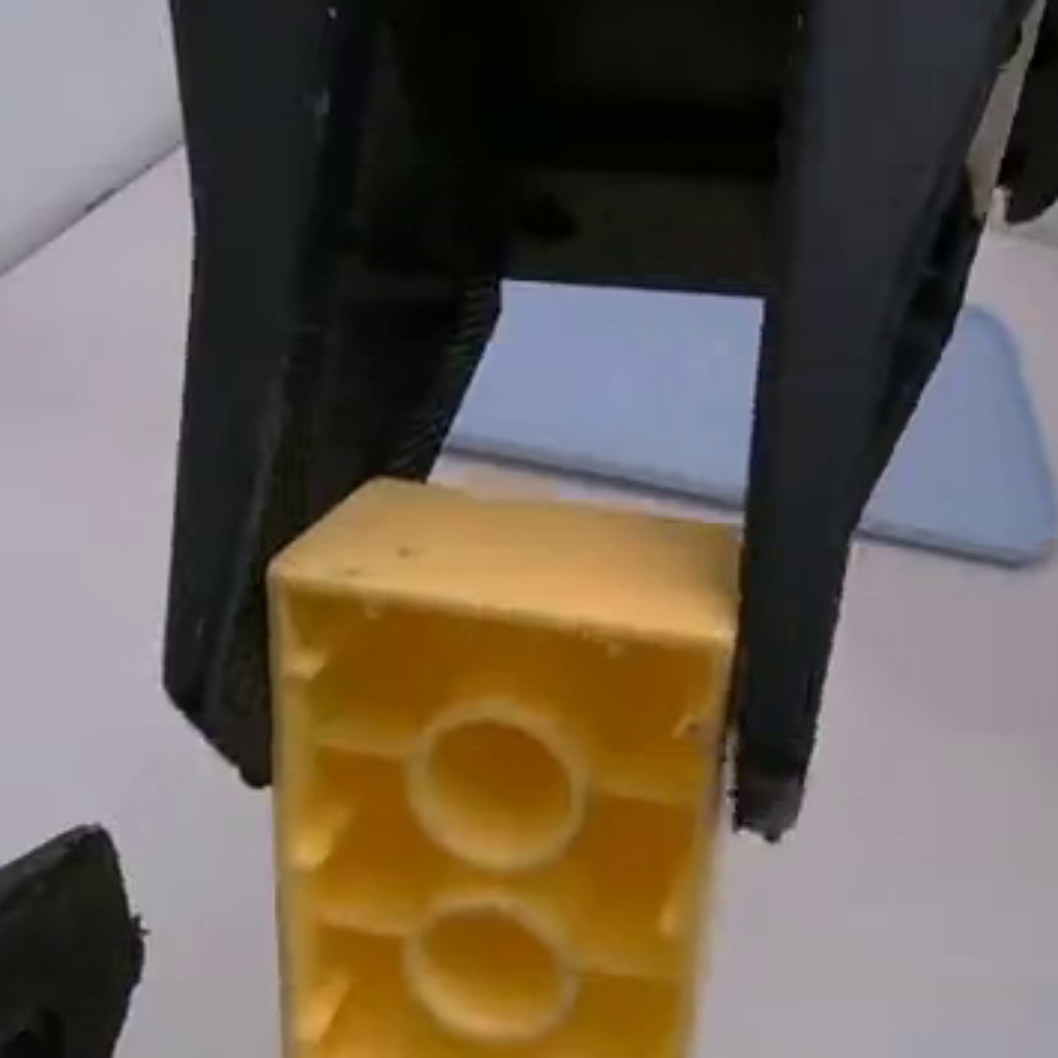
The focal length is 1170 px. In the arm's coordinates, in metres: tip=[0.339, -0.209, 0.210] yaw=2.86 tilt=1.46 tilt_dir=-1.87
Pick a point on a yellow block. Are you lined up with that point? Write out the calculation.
Yellow block: pixel (503, 829)
Going straight down, the gripper lands at: (685, 885)
Offset right in the image ≈ -0.015 m
Offset up in the image ≈ -0.002 m
Image right, in the arm's axes = (cos(yaw), sin(yaw)) = (cos(2.86), sin(2.86)) = (-0.961, 0.278)
Image up, in the arm's axes = (-sin(yaw), cos(yaw)) = (-0.278, -0.961)
Move = offset right · image right + offset up · image up = -0.015 · (-0.961, 0.278) + (-0.002) · (-0.278, -0.961) = (0.015, -0.002) m
Target = tip + move = (0.339, -0.209) + (0.015, -0.002) = (0.354, -0.211) m
Distance to move = √(0.015² + (-0.002)²) = 0.015 m
Lined up (within 0.02 m)? 0.015 < 0.02, so yes
